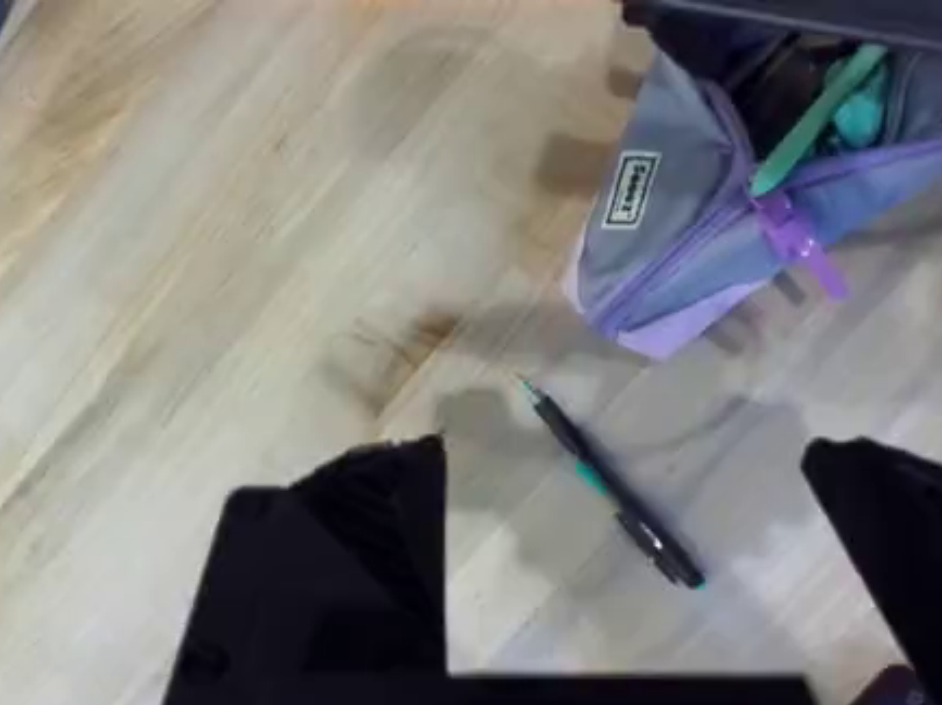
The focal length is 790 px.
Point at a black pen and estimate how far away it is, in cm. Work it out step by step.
Pixel: (615, 489)
Edges: (523, 381), (695, 588)
Span in the image = √((695 − 523)² + (588 − 381)²) = 269 px
Actual span ≈ 14.1 cm
Depth = focal length × actual span / span in the image = 790 × 14.1 / 269 = 41.4 cm
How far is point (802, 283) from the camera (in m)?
0.414
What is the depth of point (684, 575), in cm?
41.4
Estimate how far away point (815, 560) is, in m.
0.415
